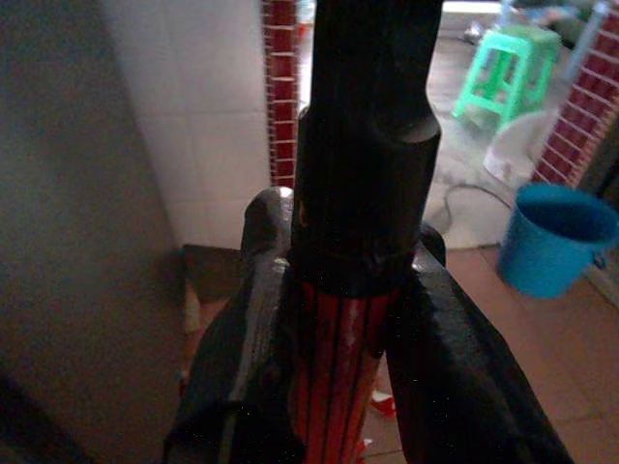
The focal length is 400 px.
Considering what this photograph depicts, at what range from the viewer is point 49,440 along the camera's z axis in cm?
39.4

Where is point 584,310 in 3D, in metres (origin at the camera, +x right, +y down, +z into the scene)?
(0.712, 0.215, 1.027)

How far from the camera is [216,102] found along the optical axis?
82.3 centimetres

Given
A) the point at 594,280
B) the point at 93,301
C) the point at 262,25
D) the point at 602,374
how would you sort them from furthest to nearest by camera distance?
the point at 594,280, the point at 602,374, the point at 262,25, the point at 93,301

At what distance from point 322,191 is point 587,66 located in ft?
4.390

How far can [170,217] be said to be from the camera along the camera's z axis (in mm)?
961

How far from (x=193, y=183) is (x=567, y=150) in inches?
42.09

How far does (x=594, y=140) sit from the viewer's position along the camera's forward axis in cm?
107.3

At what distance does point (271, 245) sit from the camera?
0.083 meters

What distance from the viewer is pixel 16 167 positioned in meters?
0.370

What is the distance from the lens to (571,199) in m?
1.062

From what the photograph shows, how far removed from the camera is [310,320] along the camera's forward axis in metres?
0.076

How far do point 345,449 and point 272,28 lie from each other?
778 millimetres

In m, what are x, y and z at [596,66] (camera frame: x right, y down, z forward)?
(0.757, -0.435, 1.051)

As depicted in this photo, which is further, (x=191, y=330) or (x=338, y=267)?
(x=191, y=330)

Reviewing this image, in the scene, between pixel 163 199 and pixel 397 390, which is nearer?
pixel 397 390

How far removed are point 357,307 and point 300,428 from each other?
0.046m

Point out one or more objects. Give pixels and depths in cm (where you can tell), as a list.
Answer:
- red shaft (335,387): 8.5 cm
- blue bucket (557,238): 90.3 cm
- green stool (503,78)
